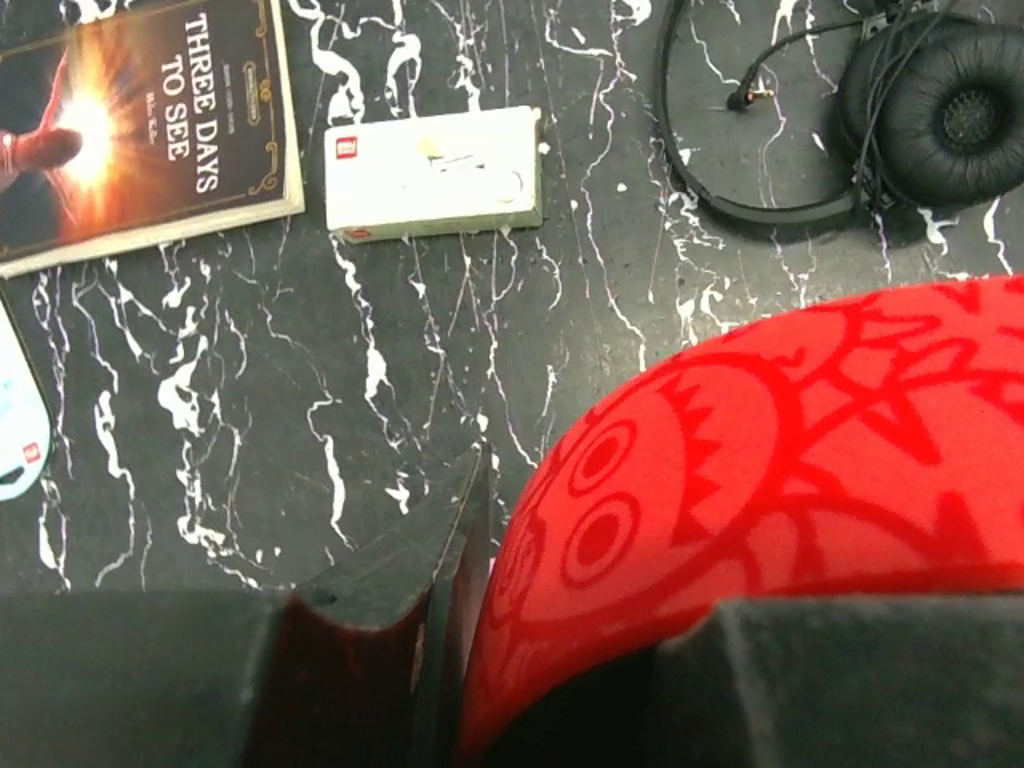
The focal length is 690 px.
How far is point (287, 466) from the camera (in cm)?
39.9
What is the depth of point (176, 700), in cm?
3.3
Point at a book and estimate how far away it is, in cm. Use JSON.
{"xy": [136, 144], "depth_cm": 40.9}
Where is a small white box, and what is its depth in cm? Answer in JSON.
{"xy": [428, 175], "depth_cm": 35.3}
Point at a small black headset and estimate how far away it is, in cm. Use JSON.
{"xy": [956, 92], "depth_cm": 28.0}
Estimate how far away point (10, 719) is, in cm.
3.1
